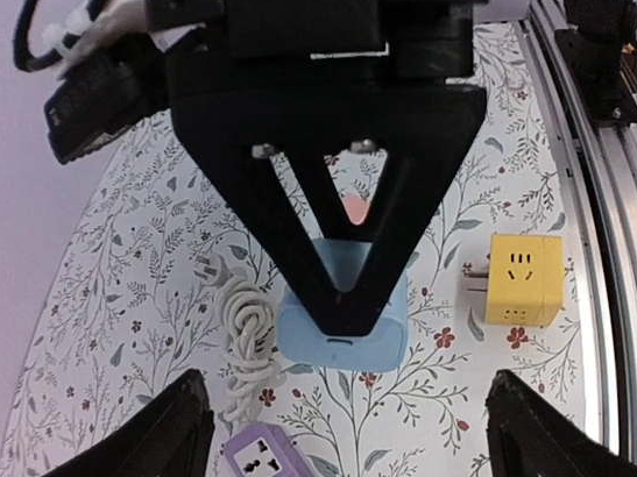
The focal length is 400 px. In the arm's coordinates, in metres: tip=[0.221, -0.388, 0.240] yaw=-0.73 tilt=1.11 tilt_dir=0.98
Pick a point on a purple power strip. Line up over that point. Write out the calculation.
Purple power strip: pixel (261, 453)
Going straight down, the gripper lands at: (427, 434)
Gap right in the picture ≈ -0.131 m
Gap up in the picture ≈ -0.018 m
Picture right, in the arm's axes = (cos(yaw), sin(yaw)) = (cos(-0.73), sin(-0.73)) = (0.745, -0.667)
Picture up, in the arm's axes = (-sin(yaw), cos(yaw)) = (0.667, 0.745)
Move = gap right × picture right + gap up × picture up = -0.131 × (0.745, -0.667) + (-0.018) × (0.667, 0.745) = (-0.110, 0.074) m
Target = tip + move = (0.221, -0.388) + (-0.110, 0.074) = (0.111, -0.314) m
Distance to move = √((-0.110)² + 0.074²) = 0.133 m
Lined up before the move (within 0.02 m)? 0.133 ≥ 0.02, so no
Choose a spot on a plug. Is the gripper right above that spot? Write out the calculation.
Plug: pixel (525, 279)
Going straight down, the gripper lands at: (427, 434)
Gap right in the picture ≈ 0.087 m
Gap up in the picture ≈ 0.099 m
Picture right, in the arm's axes = (cos(yaw), sin(yaw)) = (cos(-0.73), sin(-0.73)) = (0.745, -0.667)
Picture up, in the arm's axes = (-sin(yaw), cos(yaw)) = (0.667, 0.745)
Move = gap right × picture right + gap up × picture up = 0.087 × (0.745, -0.667) + 0.099 × (0.667, 0.745) = (0.131, 0.016) m
Target = tip + move = (0.221, -0.388) + (0.131, 0.016) = (0.352, -0.372) m
Distance to move = √(0.131² + 0.016²) = 0.132 m
Lined up (within 0.02 m)? 0.132 ≥ 0.02, so no
